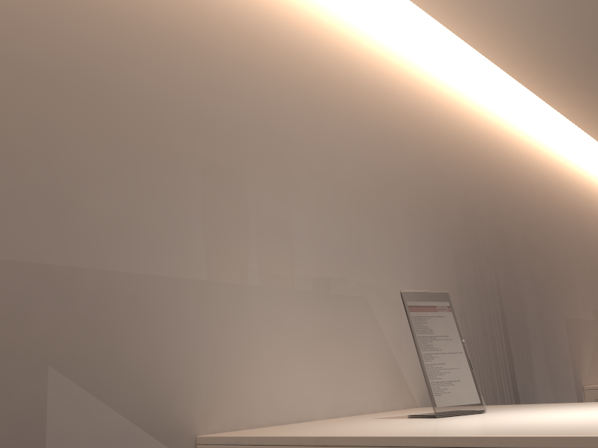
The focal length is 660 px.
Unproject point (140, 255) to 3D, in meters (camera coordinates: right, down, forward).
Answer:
(-0.36, 0.07, 1.53)

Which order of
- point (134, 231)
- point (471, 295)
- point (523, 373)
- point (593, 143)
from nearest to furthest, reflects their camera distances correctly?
point (134, 231)
point (471, 295)
point (523, 373)
point (593, 143)

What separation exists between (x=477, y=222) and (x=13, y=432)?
2.21m

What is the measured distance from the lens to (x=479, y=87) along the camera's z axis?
3280 mm

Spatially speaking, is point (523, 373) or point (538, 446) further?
point (523, 373)

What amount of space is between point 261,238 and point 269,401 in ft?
1.45

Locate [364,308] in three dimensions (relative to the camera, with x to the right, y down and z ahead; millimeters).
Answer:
(213, 277, 2152)

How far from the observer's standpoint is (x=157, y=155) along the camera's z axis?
1623mm

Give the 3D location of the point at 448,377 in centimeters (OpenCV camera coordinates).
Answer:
(39, 40, 171)

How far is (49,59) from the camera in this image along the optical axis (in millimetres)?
1447

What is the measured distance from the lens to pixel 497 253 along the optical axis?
3.05 m

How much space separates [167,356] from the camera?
5.02ft

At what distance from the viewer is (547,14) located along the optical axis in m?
2.67

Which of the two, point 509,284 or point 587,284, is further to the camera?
point 587,284

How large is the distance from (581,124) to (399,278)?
219 cm

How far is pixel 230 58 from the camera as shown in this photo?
1900mm

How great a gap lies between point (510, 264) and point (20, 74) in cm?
242

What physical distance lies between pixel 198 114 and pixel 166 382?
2.29 feet

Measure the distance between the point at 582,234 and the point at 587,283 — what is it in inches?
12.4

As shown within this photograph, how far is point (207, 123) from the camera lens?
1.77 metres

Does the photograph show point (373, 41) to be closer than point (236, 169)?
No

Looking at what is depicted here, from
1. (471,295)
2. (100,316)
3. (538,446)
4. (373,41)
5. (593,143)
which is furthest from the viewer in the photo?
(593,143)

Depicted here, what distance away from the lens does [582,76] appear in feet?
10.7
